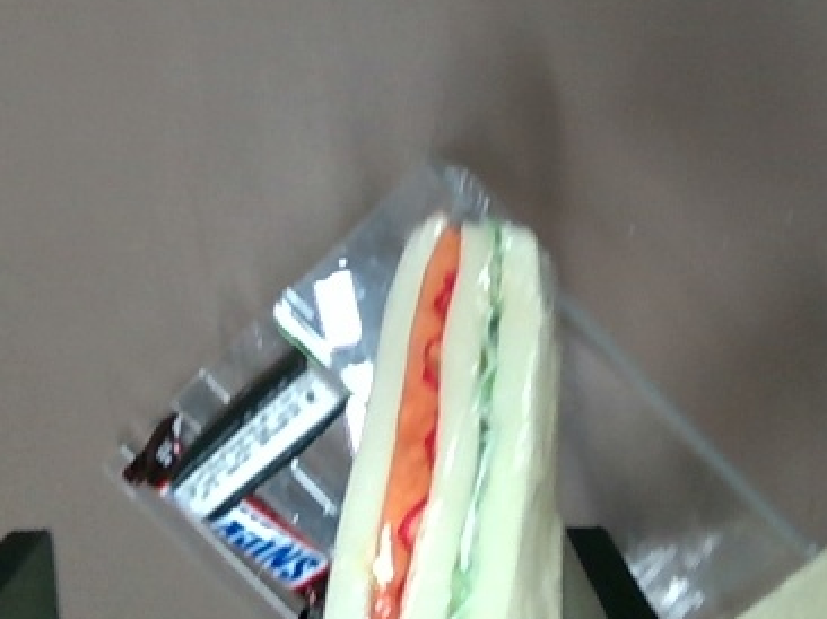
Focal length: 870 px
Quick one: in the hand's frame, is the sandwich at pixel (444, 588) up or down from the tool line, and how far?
down by 4.9 centimetres
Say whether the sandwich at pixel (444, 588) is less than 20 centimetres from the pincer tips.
yep
